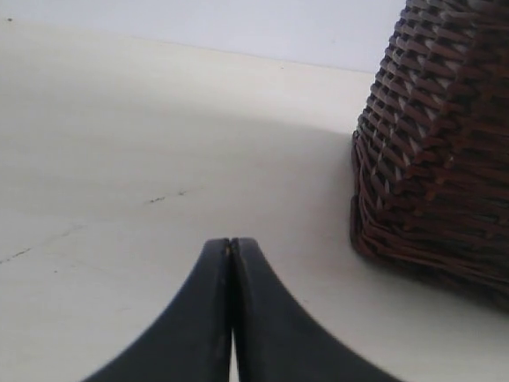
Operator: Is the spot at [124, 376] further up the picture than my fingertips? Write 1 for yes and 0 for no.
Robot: 0.
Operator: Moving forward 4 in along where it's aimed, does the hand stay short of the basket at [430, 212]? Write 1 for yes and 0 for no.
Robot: 1
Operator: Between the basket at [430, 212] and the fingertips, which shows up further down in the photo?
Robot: The fingertips are further down in the photo.
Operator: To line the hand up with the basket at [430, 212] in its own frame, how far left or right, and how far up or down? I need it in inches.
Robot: It's 6 in right and 4 in down.
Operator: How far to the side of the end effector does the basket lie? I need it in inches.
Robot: Something like 6 in right.
